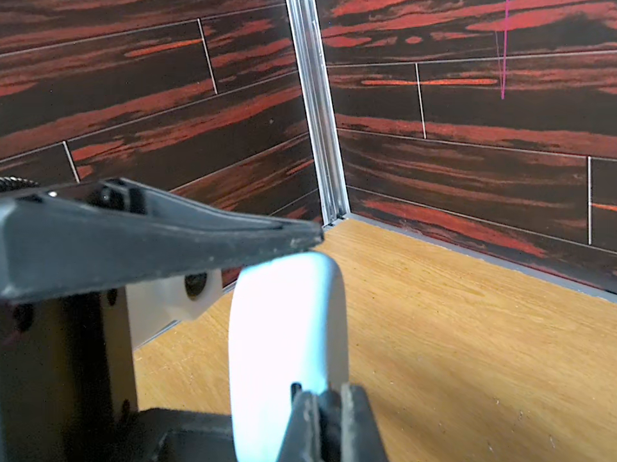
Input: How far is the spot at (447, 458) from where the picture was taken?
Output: 15 inches
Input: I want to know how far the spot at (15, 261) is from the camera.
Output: 4 inches
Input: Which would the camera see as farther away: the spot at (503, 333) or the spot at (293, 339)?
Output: the spot at (503, 333)
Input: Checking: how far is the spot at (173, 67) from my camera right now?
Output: 24 inches
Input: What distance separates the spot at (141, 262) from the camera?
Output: 4 inches
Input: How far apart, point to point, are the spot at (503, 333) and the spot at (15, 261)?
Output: 20 inches
